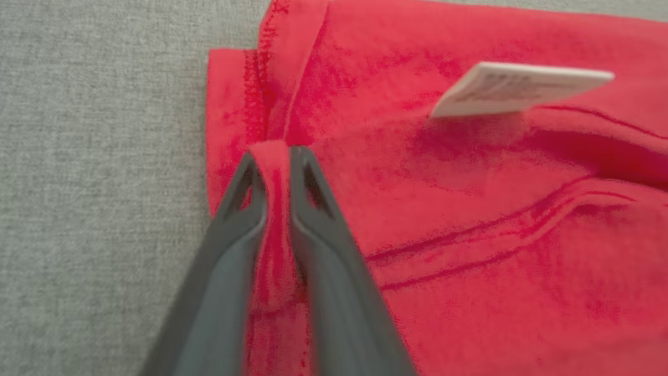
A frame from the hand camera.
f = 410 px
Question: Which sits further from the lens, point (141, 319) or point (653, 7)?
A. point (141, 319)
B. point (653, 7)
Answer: B

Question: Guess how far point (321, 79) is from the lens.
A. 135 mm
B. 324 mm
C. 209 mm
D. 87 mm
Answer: A

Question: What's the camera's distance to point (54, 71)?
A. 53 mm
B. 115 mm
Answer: B

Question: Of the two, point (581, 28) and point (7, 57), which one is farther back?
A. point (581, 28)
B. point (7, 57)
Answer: A

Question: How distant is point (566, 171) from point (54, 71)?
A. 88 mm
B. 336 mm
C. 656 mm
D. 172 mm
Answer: D

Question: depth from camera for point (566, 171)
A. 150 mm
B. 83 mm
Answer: A

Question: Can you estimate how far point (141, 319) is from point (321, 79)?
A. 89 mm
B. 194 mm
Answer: A

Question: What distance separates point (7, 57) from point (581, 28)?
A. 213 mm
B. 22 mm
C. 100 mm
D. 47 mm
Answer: A

